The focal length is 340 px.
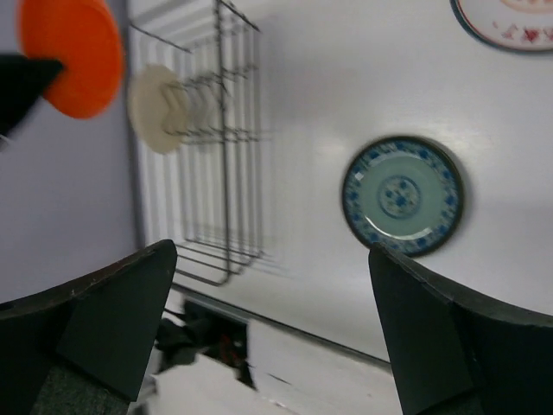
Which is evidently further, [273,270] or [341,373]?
[273,270]

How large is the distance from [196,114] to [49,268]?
45.8 centimetres

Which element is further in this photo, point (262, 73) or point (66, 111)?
point (262, 73)

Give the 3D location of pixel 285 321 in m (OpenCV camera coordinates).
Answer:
(0.002, 0.194, 0.566)

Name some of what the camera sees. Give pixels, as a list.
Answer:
- silver wire rack (216, 174)

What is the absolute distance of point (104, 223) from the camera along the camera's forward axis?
795mm

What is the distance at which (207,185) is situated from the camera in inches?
25.59

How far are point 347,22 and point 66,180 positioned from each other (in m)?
0.650

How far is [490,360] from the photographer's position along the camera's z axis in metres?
0.062

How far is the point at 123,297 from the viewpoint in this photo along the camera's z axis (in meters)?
0.102

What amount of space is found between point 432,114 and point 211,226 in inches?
17.22

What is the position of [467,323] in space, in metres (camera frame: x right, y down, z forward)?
(0.038, 0.025, 0.070)

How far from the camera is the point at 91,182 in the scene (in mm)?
764

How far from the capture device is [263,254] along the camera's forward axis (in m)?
0.578

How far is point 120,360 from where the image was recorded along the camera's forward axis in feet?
0.332

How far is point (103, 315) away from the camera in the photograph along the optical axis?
9.1 cm

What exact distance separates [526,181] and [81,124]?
812 mm

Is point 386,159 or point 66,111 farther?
point 386,159
